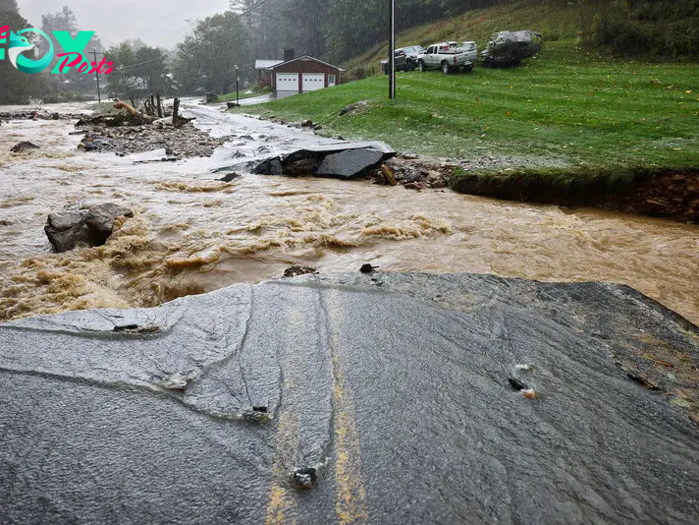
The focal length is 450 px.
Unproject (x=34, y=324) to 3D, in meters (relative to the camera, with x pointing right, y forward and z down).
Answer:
(-2.60, 3.63, 0.51)

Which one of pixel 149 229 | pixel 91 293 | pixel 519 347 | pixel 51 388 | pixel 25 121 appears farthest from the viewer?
pixel 25 121

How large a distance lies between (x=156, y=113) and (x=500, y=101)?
98.0 feet

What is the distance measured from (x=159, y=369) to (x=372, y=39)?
219 ft

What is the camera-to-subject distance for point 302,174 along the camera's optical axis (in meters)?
11.2

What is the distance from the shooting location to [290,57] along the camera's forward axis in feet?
172

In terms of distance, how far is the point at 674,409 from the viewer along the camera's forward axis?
2.79 metres

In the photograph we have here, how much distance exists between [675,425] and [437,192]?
6843 millimetres

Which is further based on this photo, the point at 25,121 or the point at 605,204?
the point at 25,121

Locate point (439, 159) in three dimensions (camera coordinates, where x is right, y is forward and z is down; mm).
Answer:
(2172, 10864, -2488)

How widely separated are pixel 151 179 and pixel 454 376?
9.88 m

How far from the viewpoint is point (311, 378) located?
9.75 feet

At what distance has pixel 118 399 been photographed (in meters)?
2.68

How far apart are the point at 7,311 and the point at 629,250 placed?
7.46 metres

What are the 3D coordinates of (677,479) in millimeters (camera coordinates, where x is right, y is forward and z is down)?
(1620, 2240, 1069)

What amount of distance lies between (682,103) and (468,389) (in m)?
14.3

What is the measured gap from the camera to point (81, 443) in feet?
7.59

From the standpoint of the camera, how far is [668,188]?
25.2 ft

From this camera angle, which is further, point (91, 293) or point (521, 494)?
point (91, 293)

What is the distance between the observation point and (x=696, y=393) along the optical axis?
297 cm

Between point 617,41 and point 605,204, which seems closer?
point 605,204

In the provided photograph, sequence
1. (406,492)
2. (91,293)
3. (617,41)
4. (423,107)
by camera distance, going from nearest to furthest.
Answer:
(406,492) → (91,293) → (423,107) → (617,41)

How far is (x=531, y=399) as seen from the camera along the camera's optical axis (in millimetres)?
2817
